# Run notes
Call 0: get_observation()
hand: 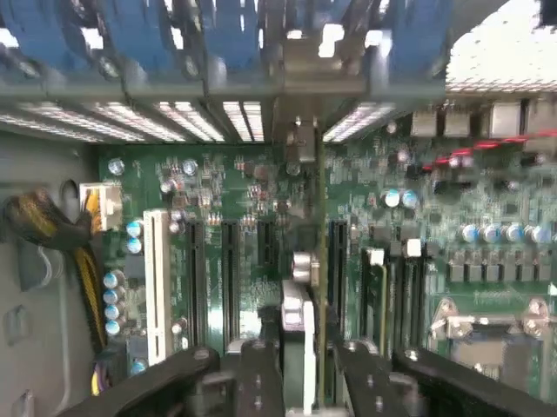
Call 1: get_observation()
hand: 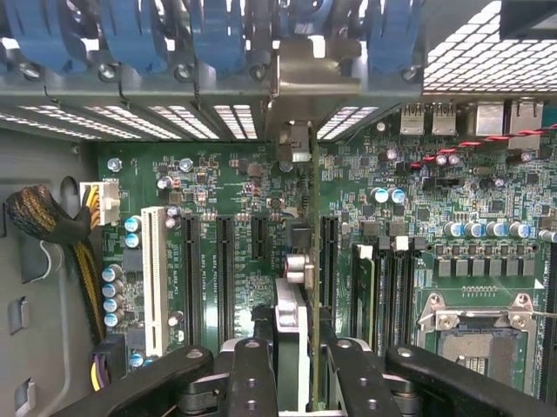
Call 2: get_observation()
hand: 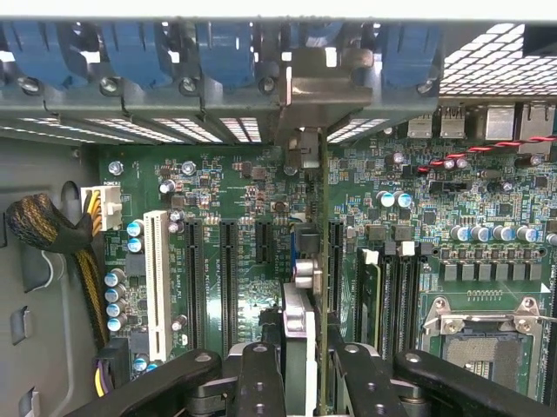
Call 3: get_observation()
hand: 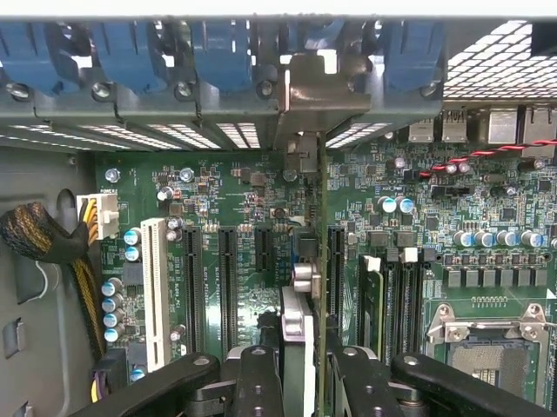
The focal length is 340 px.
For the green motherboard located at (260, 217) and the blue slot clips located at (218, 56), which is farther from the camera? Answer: The green motherboard is the more distant one.
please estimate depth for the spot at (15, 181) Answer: Approximately 14.2 cm.
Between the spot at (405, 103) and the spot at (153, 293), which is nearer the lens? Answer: Looks like the spot at (405, 103).
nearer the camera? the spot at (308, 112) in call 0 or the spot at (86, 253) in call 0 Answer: The spot at (308, 112) in call 0 is closest.
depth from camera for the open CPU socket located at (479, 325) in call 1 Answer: 21.1 cm from the camera.
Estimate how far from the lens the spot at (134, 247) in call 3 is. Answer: 19.1 cm.
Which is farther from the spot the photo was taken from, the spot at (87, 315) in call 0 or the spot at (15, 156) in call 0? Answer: The spot at (87, 315) in call 0 is the farther one.
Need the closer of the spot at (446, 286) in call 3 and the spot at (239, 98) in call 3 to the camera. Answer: The spot at (239, 98) in call 3 is closest.
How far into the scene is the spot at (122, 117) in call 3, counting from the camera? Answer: It's about 8.8 cm away.
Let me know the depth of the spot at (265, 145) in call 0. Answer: That's 19.5 cm.
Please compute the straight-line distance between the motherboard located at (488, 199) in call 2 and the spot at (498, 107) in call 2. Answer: Approximately 5.9 cm.
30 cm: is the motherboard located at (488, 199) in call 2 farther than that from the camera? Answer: No
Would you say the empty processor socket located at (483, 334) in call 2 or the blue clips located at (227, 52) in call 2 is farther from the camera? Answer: The empty processor socket.
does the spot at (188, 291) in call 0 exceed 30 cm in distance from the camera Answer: No
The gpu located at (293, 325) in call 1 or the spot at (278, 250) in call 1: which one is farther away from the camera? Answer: Looks like the spot at (278, 250) in call 1.
